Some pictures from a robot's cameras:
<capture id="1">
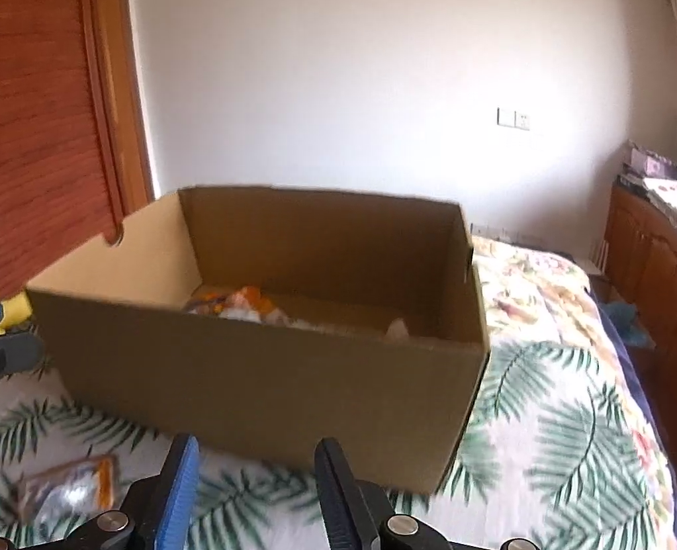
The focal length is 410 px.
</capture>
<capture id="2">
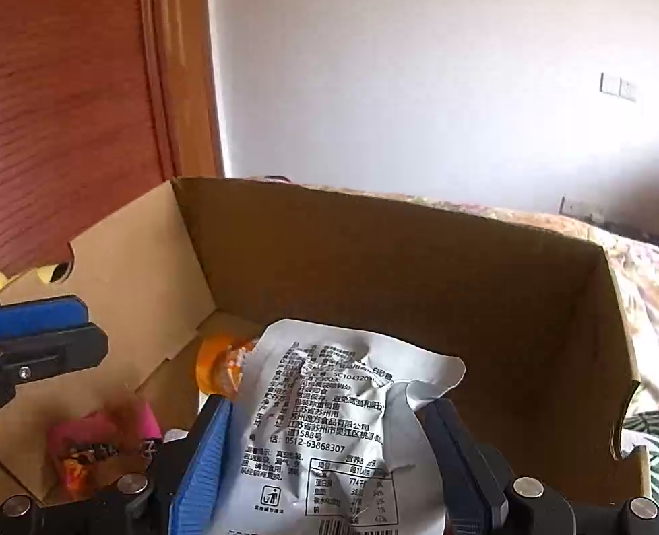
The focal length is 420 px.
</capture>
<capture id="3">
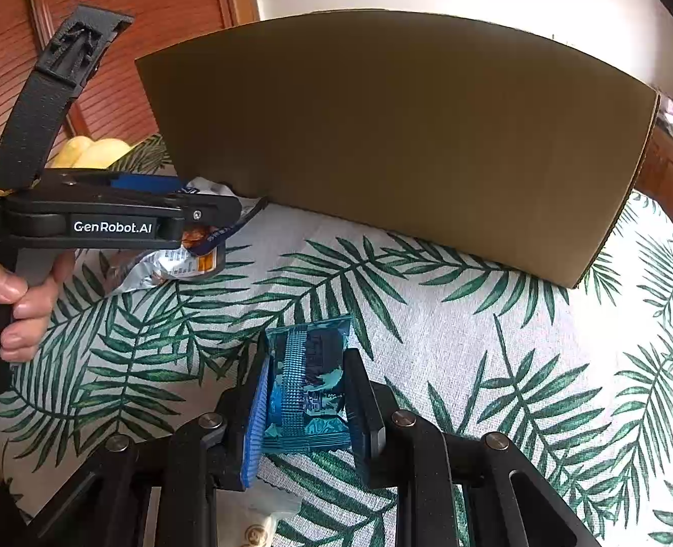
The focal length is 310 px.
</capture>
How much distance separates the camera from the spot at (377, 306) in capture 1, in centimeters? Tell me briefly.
Close to 43.1 centimetres.
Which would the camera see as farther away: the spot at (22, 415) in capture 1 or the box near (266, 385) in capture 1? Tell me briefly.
The spot at (22, 415) in capture 1 is further away.
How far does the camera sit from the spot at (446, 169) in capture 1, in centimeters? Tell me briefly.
It's roughly 191.0 centimetres from the lens.
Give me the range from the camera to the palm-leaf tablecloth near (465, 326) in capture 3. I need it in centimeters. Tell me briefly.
Maybe 13.6 centimetres.
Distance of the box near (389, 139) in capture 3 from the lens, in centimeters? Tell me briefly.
Looks like 13.5 centimetres.
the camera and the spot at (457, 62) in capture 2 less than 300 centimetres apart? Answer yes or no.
yes
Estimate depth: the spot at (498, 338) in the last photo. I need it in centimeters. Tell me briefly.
Looks like 13.0 centimetres.
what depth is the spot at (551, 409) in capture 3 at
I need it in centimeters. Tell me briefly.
I'd say 10.3 centimetres.
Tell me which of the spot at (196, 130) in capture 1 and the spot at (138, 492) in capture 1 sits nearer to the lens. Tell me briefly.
Going with the spot at (138, 492) in capture 1.
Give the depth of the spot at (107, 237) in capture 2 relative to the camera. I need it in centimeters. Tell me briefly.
It's about 24.8 centimetres away.
